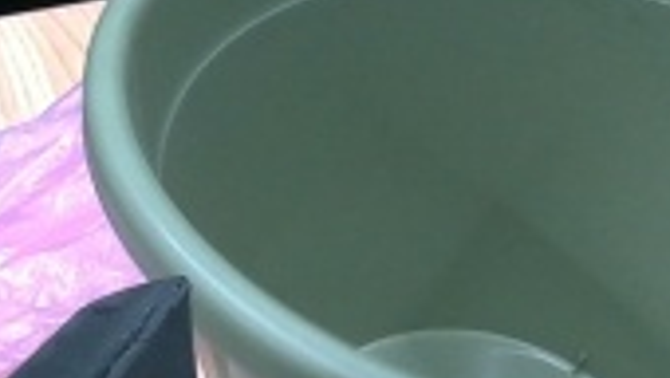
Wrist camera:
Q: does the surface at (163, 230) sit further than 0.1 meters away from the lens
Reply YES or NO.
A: YES
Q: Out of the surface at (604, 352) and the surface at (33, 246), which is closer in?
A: The surface at (604, 352)
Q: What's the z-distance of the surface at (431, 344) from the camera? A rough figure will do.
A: Approx. 0.31 meters
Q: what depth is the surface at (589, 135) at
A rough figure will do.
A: Approx. 0.28 meters
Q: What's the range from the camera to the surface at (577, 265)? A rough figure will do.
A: Approx. 0.29 meters
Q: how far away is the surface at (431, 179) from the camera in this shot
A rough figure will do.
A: Approx. 0.29 meters
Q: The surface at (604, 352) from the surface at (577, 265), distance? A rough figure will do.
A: Approx. 0.03 meters
